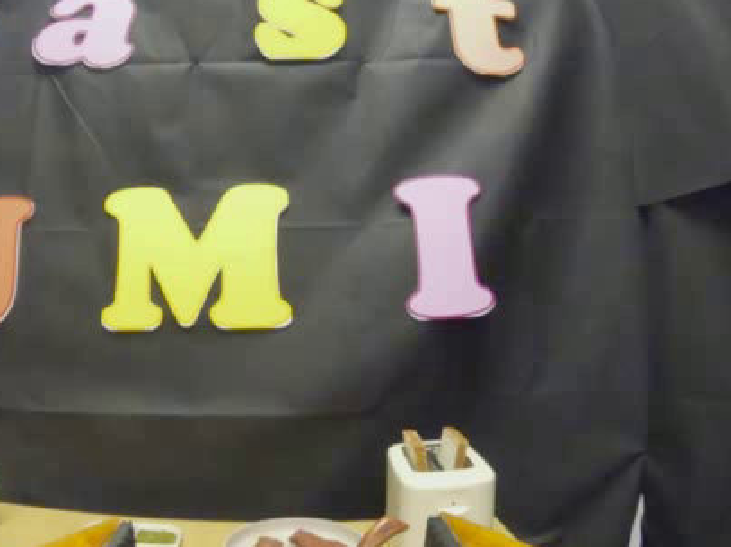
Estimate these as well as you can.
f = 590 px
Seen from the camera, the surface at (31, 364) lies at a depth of 92 centimetres.
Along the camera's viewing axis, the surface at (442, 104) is 118 centimetres out.
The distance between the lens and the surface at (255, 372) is 102 centimetres.
